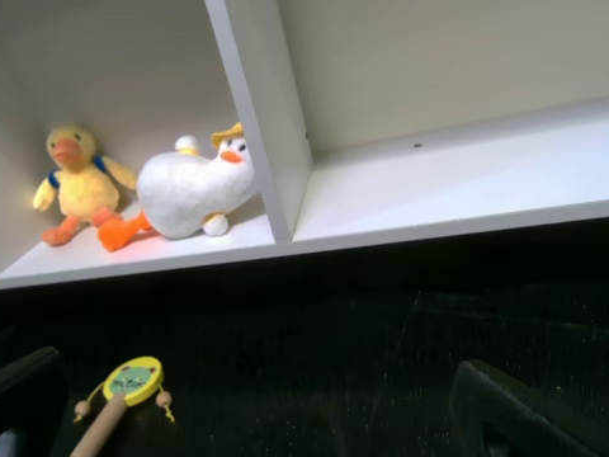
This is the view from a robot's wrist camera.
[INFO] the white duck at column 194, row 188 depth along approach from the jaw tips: 8.0in
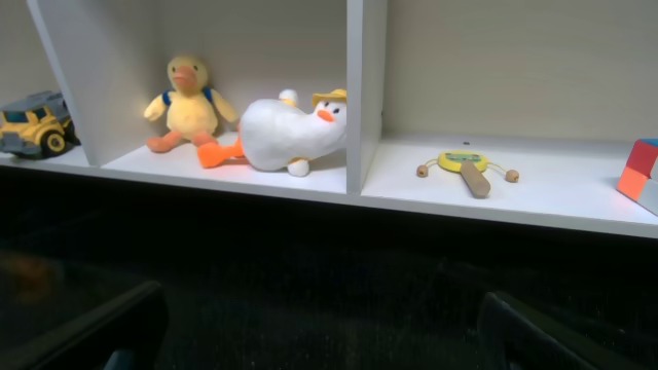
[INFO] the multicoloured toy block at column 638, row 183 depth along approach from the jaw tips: 6.5in
